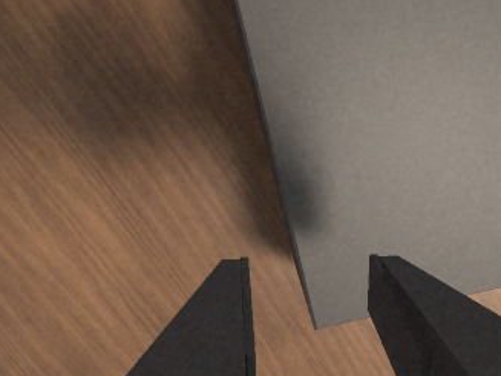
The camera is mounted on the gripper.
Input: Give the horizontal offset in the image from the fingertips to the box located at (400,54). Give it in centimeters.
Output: Something like 2.4 centimeters right.
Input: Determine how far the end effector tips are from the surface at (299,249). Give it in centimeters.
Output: I estimate 2.3 centimeters.
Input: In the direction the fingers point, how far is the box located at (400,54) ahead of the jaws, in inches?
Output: Close to 1.0 inches.
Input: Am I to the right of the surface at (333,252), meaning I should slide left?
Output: no
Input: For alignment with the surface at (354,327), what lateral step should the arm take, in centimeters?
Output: Should be 2.8 centimeters right.
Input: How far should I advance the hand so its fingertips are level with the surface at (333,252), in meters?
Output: 0.023 meters more.
